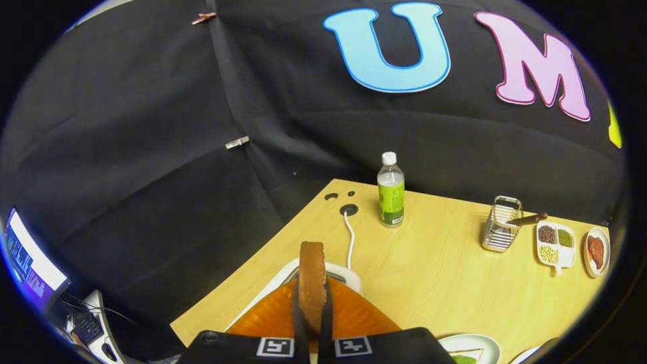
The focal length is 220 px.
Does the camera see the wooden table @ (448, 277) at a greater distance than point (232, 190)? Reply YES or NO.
NO
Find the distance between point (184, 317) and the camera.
34.9 cm.
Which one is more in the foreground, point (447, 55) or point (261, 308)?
Closer: point (261, 308)
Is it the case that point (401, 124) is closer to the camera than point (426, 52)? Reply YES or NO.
NO
